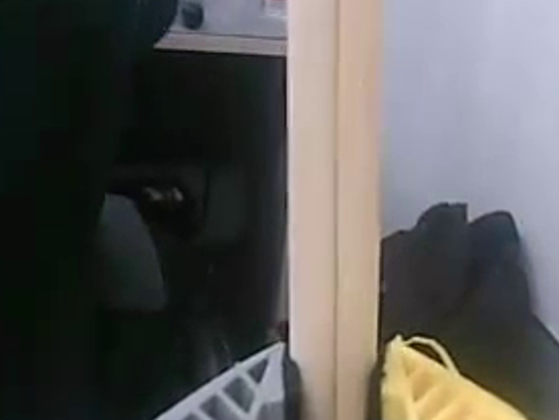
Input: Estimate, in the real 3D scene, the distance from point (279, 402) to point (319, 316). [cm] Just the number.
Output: 1.2
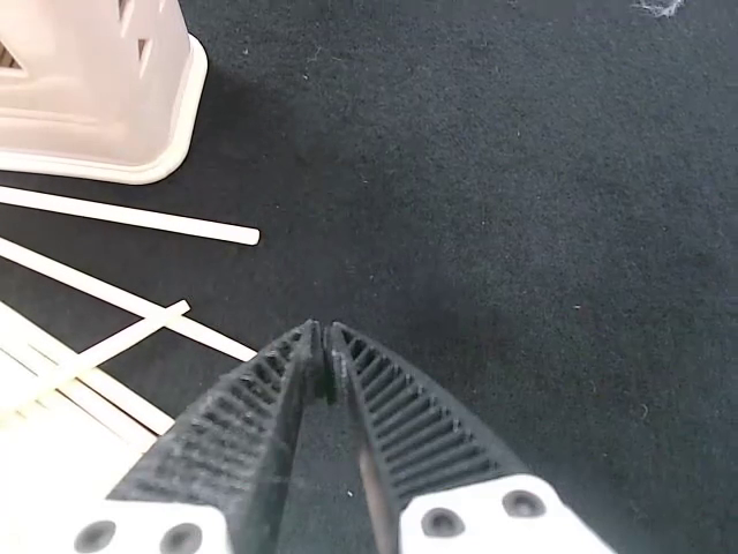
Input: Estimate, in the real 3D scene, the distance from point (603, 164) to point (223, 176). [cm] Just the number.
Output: 15.3
